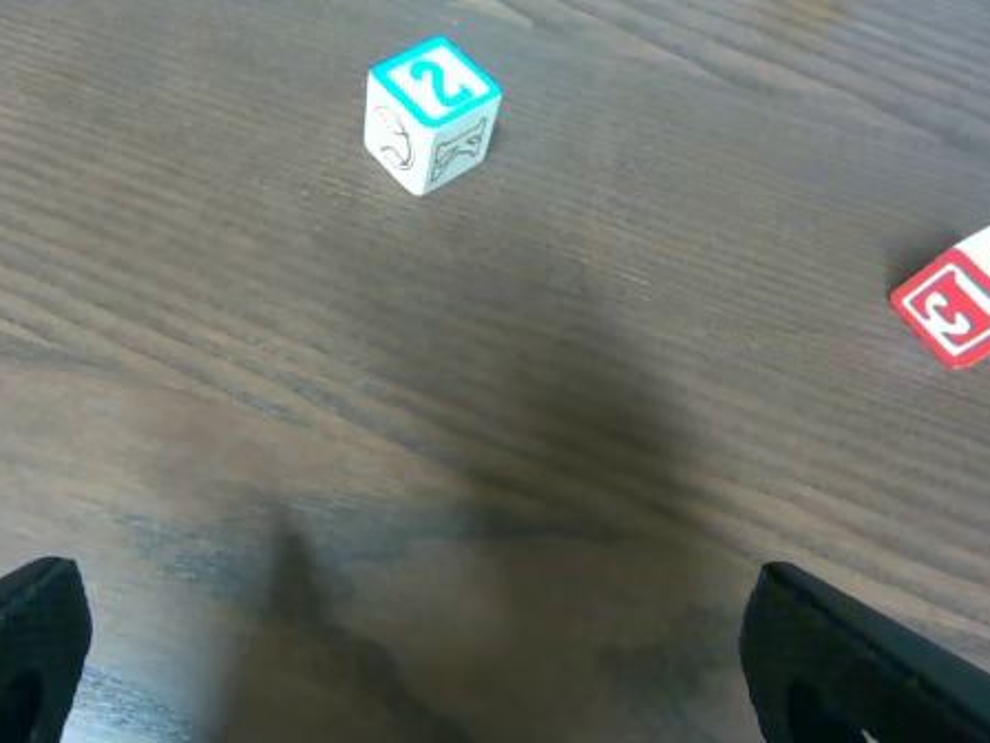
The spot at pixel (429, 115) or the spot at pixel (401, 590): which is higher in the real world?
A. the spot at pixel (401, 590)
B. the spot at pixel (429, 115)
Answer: B
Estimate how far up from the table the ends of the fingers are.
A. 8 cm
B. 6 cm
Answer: A
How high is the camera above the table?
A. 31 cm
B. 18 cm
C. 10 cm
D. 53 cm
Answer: B
